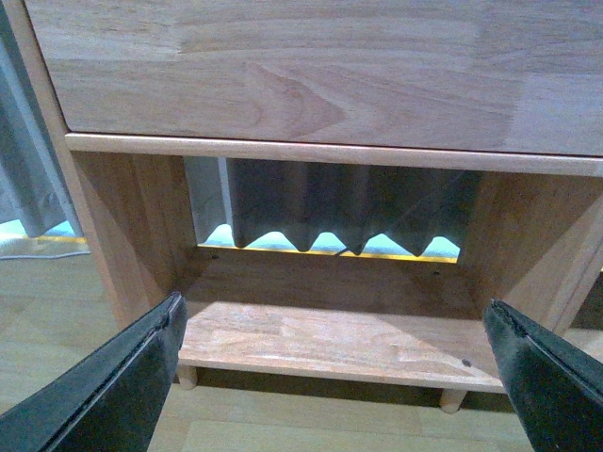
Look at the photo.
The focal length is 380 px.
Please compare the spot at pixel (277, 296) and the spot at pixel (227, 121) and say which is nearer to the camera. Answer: The spot at pixel (227, 121)
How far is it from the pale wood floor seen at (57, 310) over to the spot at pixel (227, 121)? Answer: About 0.734 m
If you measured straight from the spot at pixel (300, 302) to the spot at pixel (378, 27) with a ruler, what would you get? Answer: About 0.479 m
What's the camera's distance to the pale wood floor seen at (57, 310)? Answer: About 0.830 m
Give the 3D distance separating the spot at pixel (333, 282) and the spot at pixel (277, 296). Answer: About 0.113 m
